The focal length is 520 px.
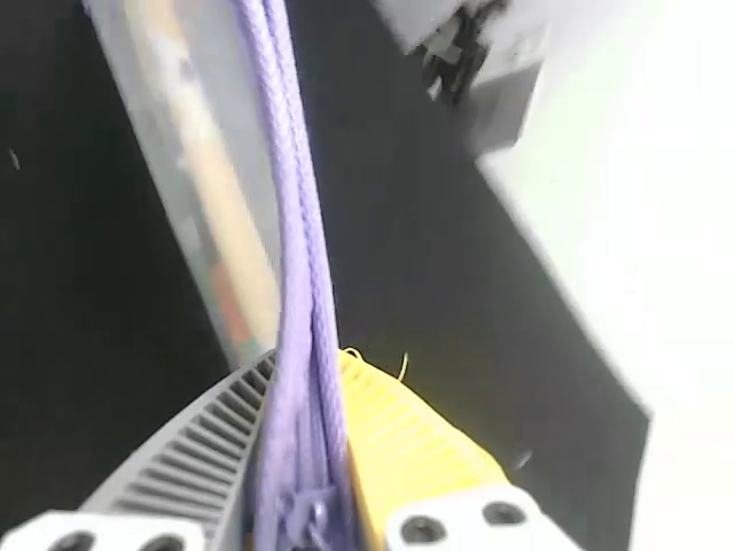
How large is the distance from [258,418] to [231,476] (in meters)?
0.019

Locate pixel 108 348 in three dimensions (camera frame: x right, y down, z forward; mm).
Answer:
(-120, 34, 241)

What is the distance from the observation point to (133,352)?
0.248 metres

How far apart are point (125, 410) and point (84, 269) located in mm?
68

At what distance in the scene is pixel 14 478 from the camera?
207mm

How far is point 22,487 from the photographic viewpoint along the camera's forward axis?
20.8 cm

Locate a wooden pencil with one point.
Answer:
[212,195]

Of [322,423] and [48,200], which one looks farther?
[48,200]

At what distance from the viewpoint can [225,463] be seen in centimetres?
10.2

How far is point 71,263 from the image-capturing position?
0.779 feet

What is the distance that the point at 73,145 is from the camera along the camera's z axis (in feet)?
0.816

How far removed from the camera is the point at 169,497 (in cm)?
9.1

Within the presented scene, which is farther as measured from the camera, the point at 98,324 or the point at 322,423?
the point at 98,324

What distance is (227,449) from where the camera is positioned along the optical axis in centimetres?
10.6

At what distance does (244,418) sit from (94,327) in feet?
0.508

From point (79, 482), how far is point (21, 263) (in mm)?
97

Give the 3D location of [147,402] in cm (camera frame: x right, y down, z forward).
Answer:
(-10.4, 6.0, 24.7)

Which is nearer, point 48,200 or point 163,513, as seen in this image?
point 163,513
